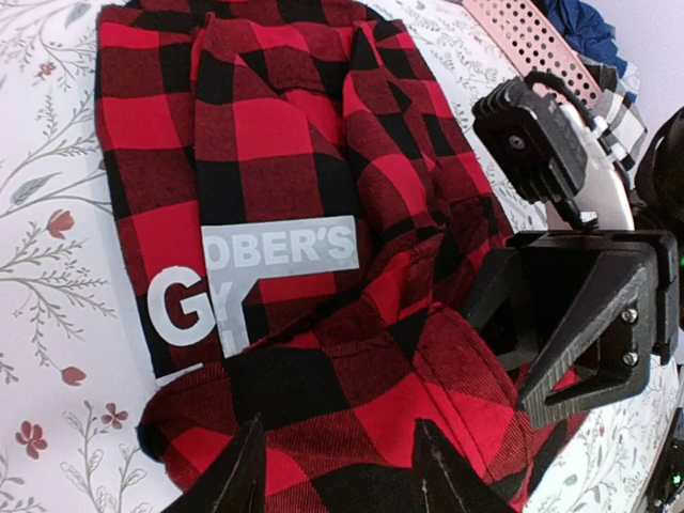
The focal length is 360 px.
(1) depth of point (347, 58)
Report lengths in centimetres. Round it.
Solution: Looks like 25 cm.
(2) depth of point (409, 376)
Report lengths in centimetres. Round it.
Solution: Looks like 12 cm.
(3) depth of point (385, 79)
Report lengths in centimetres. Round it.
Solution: Looks like 25 cm.
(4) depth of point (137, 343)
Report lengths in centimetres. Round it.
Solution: Looks like 15 cm.
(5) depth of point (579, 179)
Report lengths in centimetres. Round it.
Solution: Looks like 13 cm.
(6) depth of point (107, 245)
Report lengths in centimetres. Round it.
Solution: Looks like 15 cm.
